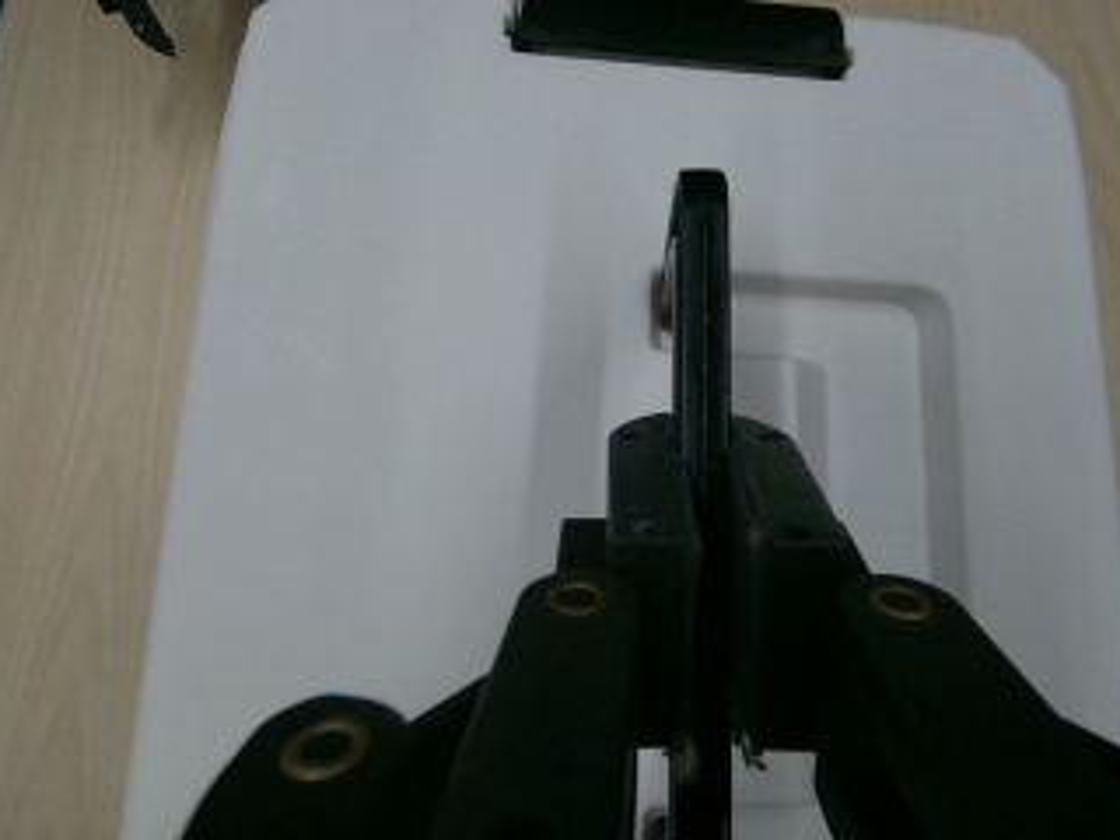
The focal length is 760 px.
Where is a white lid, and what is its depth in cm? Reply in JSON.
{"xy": [404, 351], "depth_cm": 13.3}
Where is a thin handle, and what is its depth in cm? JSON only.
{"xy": [701, 278], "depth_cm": 9.7}
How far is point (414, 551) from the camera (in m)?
0.12
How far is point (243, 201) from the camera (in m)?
0.14
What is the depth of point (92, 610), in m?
0.27
